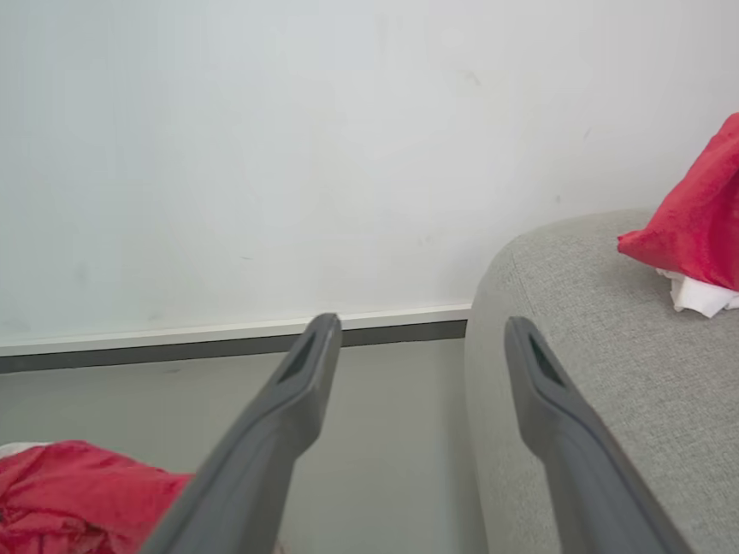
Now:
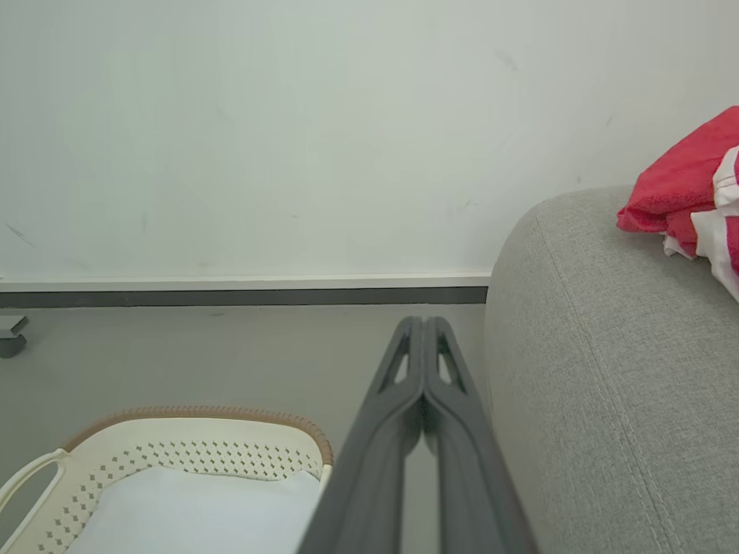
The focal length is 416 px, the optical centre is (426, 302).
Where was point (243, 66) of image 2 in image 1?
[174, 100]
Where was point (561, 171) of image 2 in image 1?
[537, 193]
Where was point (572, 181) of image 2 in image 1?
[550, 203]
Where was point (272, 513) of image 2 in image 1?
out of view
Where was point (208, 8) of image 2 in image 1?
[128, 40]
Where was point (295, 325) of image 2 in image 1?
[259, 377]
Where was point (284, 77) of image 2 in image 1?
[221, 110]
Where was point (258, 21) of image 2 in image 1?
[186, 50]
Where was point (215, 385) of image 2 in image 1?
[169, 456]
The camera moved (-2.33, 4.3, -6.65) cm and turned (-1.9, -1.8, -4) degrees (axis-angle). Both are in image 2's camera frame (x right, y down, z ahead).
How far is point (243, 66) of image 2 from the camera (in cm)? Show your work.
Match in image 1: (174, 100)
Lens distortion: small
Without the rotation = (174, 100) rotated by (1.9, 1.8, 4) degrees = (202, 70)
Disparity in x = 202 - 243 = -41 px
Pixels from centre = 202 - 426 = -224 px
Depth = (focal length * move right - pixels from centre * move ahead) / disparity = (416 * (-2.33) - (-224) * (-6.65)) / (-41) = (-969.28 - 1489.6) / (-41) = -2458.88 / (-41) = 60.0 cm
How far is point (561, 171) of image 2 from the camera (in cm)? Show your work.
Match in image 1: (537, 193)
Lens distortion: small
Without the rotation = (537, 193) rotated by (1.9, 1.8, 4) degrees = (560, 186)
Disparity in y = 186 - 171 = 15 px
Pixels from centre = 186 - 302 = -116 px
Depth = (focal length * move down - pixels from centre * move ahead) / disparity = (416 * 4.3 - (-116) * (-6.65)) / 15 = (1788.8 - 771.4) / 15 = 1017.4 / 15 = 67.8 cm
